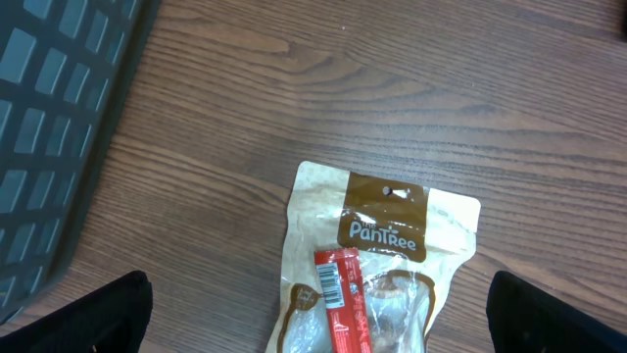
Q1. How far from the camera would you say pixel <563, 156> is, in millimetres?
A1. 272 millimetres

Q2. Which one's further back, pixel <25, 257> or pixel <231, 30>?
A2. pixel <231, 30>

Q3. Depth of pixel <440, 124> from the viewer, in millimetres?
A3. 275 millimetres

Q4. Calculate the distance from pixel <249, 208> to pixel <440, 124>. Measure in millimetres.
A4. 180 millimetres

